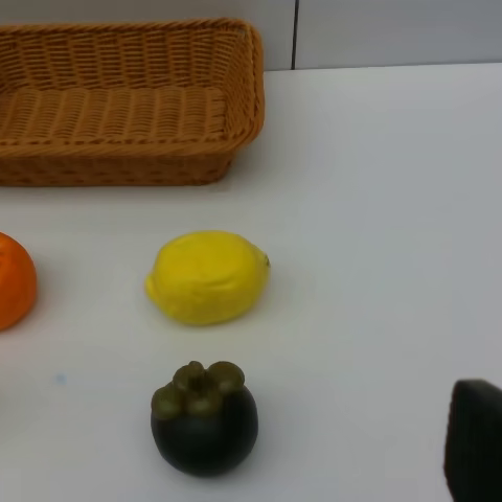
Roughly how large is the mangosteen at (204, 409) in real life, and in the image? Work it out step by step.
Actual size ≈ 6.0 cm
Opposite edges: (204, 367), (204, 476)
Apparent size = 476 - 367 = 109 px
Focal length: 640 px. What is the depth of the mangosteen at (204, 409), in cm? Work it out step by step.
Distance = focal length · actual size / apparent size = 640 · 6.0 / 109 = 35.2 cm
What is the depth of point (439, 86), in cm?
63.8
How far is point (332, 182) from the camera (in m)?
0.55
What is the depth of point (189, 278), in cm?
41.6
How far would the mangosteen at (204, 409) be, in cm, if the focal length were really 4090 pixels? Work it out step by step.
Distance = focal length · actual size / apparent size = 4090 · 6.0 / 109 = 225.1 cm
